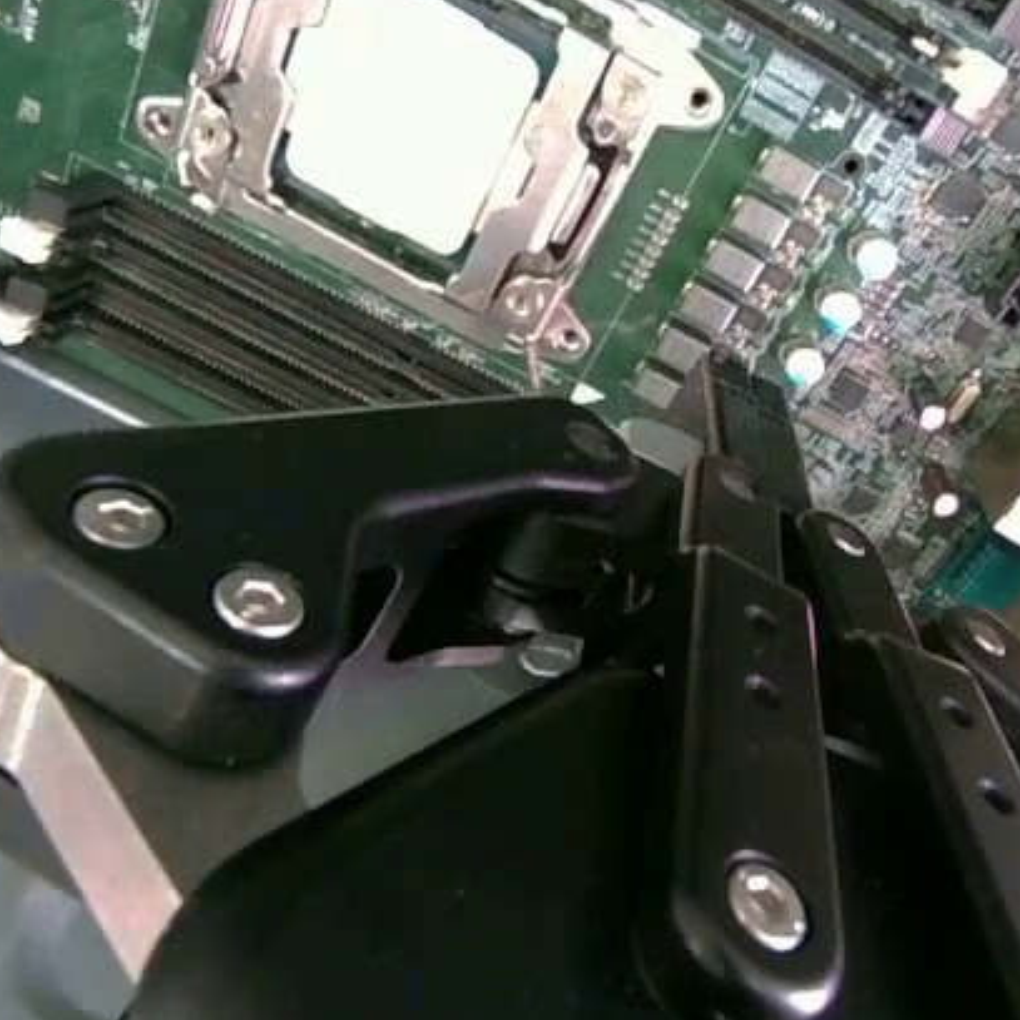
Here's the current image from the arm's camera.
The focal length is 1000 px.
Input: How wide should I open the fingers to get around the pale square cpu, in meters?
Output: 0.043 m
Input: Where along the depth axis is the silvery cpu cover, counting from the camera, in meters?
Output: 0.191 m
